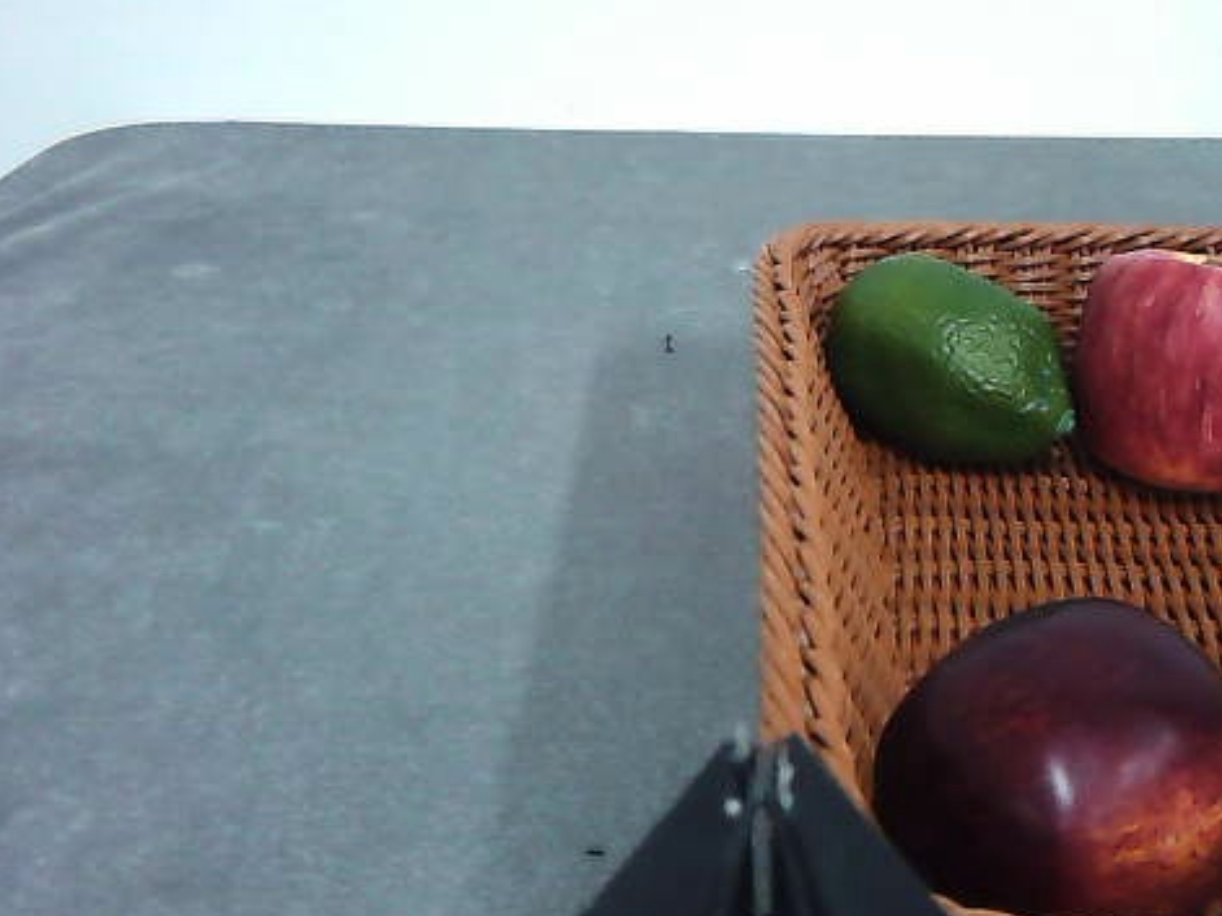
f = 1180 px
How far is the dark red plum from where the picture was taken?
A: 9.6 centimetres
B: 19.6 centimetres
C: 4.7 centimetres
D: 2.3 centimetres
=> B
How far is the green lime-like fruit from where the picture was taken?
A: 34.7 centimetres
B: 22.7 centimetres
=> A
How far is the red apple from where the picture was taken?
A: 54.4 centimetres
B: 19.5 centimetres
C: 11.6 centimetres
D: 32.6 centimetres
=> D
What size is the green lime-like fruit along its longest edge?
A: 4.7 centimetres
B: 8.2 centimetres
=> B
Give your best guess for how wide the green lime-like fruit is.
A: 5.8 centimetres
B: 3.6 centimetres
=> A
